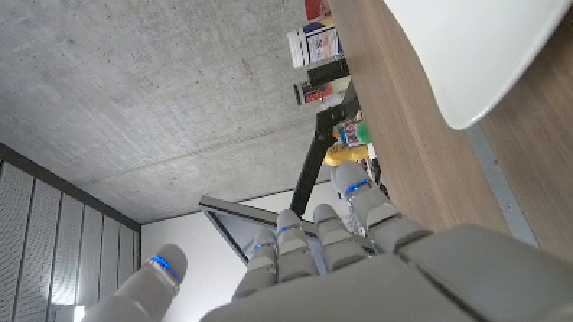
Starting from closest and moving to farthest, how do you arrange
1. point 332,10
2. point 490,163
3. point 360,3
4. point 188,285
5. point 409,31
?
point 490,163, point 409,31, point 360,3, point 332,10, point 188,285

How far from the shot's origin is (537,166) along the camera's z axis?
194 millimetres

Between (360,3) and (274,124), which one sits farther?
(274,124)

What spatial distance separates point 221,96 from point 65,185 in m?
1.164

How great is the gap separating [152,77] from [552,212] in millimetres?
1358

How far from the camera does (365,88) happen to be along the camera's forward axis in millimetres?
525

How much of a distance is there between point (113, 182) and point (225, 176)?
743 millimetres

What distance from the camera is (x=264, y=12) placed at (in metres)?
1.204

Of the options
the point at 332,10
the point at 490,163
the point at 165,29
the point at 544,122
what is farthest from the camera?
the point at 165,29

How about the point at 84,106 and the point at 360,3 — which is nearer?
the point at 360,3

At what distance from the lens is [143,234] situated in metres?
2.490

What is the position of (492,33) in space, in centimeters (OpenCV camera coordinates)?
(9.2, -5.3, 18.0)

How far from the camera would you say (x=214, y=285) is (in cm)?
223.4

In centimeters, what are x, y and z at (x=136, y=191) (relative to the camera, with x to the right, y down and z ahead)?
(-103.9, 18.8, 204.7)

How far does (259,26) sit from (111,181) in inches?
51.73

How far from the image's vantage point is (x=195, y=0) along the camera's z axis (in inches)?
43.02

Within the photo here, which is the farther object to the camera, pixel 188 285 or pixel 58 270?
pixel 188 285

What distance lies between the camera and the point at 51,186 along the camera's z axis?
5.360 ft

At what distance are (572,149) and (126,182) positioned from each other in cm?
211.3

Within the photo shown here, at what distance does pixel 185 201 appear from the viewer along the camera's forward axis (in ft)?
7.643

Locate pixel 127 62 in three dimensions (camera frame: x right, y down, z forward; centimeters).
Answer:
(-63.2, -36.0, 120.9)

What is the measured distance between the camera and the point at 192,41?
1219mm

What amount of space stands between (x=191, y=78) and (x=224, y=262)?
54.60 inches
